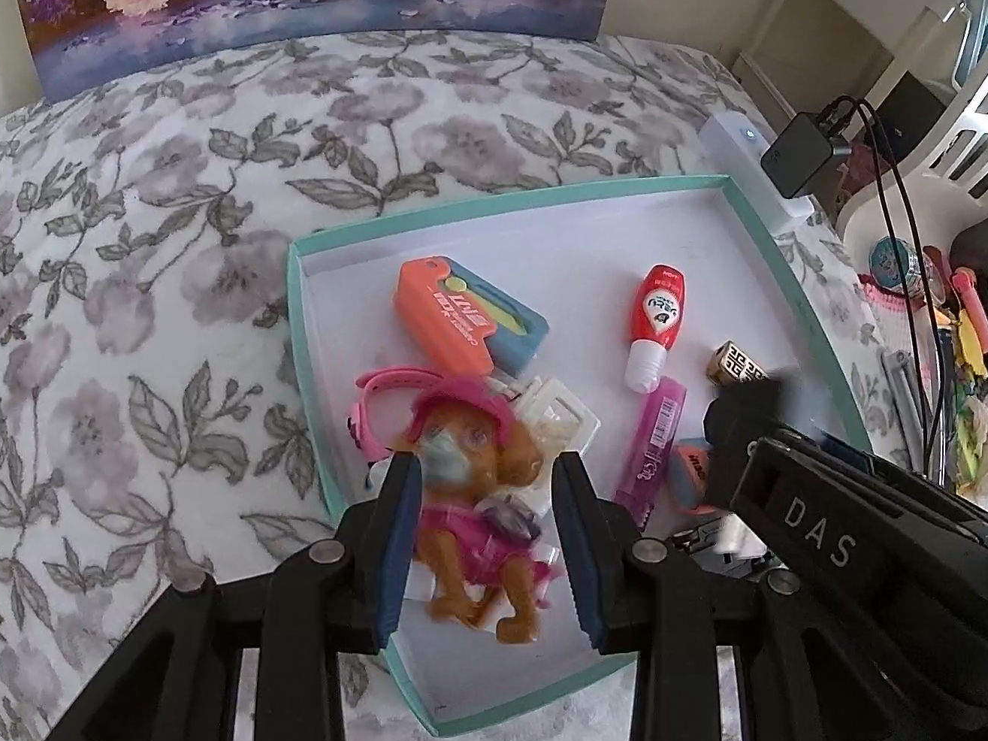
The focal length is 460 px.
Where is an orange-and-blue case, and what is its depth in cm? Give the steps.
Location: (460, 315)
Edges: (397, 285), (526, 364)
Size in the image = sqrt((526 - 397)^2 + (364 - 285)^2) = 151 px
Physical size: about 6.9 cm
Depth = focal length * physical size / size in the image = 460 * 6.9 / 151 = 21.0 cm
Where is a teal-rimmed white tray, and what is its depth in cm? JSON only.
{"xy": [306, 311], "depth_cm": 21.5}
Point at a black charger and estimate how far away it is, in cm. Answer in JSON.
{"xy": [797, 153], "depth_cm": 26.5}
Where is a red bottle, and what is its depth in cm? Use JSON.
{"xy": [656, 311], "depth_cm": 23.3}
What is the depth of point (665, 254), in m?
0.28
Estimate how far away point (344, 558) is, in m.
0.08
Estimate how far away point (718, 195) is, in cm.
29.4
